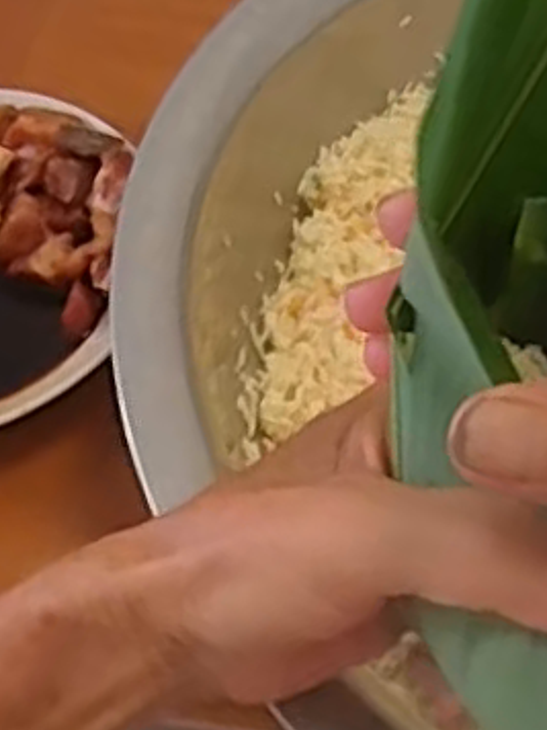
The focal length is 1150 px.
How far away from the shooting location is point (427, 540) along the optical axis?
0.213 meters

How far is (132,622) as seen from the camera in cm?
25.2

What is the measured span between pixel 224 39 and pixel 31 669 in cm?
25.4

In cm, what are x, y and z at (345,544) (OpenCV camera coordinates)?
(1.3, 3.3, 22.2)

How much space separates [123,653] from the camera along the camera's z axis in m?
0.257

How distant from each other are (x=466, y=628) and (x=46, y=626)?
9.1cm

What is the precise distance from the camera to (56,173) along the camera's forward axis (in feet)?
1.601

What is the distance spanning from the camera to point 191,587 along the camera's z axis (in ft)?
0.796

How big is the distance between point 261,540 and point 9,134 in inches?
12.56

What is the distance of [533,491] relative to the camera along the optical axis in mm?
187

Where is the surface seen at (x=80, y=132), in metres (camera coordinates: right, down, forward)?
(-0.085, -0.102, 0.493)

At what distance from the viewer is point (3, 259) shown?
48.2cm

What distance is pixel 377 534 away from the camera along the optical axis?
0.218m

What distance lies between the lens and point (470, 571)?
0.211 metres

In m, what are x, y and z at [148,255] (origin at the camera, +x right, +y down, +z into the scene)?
(-0.041, -0.036, 0.371)
